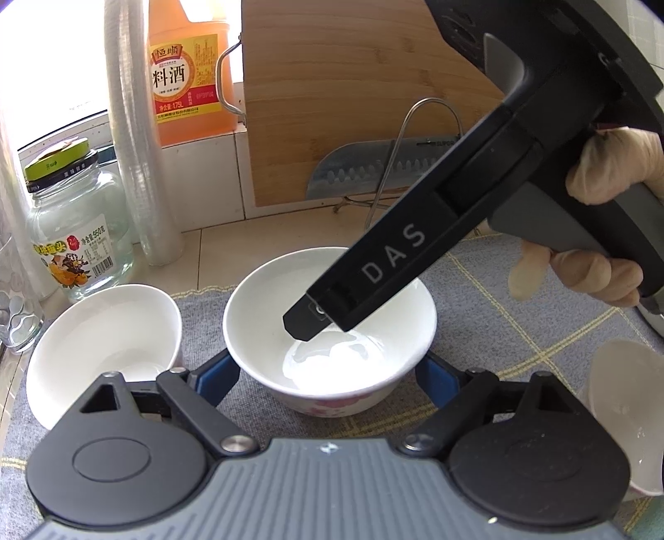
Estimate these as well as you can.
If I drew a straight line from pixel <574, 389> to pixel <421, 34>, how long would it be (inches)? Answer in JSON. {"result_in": 14.6}
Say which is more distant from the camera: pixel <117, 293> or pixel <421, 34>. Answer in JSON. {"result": "pixel <421, 34>"}
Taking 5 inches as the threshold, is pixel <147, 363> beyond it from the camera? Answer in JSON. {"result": true}
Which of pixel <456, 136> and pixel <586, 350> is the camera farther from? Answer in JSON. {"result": "pixel <456, 136>"}
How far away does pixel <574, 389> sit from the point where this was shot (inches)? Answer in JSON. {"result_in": 6.2}
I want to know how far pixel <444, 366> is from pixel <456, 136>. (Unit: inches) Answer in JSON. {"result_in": 10.3}
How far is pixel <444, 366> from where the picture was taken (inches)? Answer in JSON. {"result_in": 4.5}
